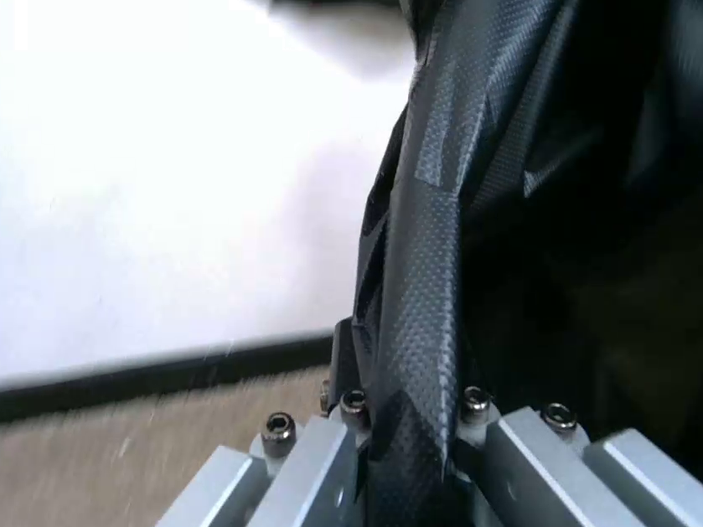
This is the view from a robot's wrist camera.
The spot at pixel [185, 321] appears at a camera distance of 52.1 cm.
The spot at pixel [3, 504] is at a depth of 46.2 cm.
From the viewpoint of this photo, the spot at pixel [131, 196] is 42.6 cm away.
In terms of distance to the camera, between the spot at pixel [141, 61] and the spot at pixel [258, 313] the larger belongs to the spot at pixel [258, 313].
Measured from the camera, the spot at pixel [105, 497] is 47.9 cm away.
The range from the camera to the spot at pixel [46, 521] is 45.6 cm.
